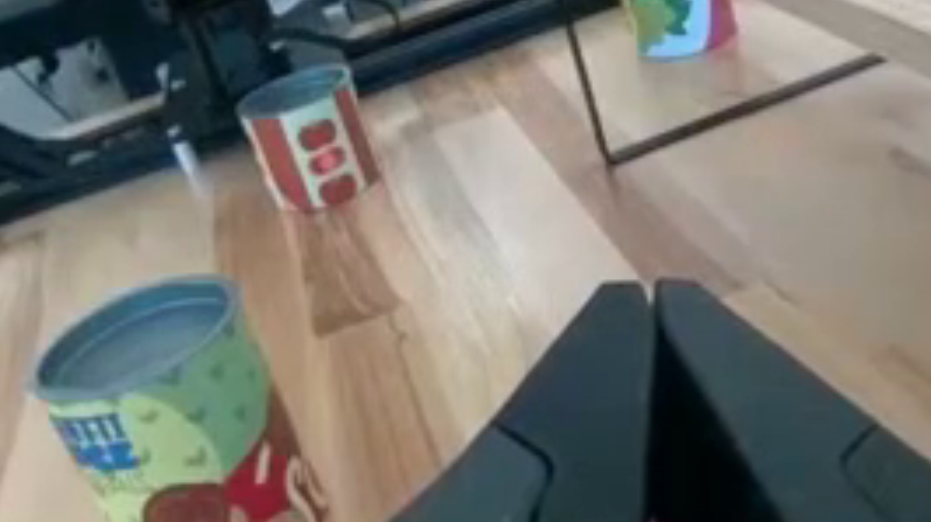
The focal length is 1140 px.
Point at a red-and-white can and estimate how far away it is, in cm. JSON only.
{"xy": [302, 110], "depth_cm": 58.9}
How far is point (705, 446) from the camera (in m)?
0.08
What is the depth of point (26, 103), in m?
1.15
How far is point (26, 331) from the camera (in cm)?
57.1
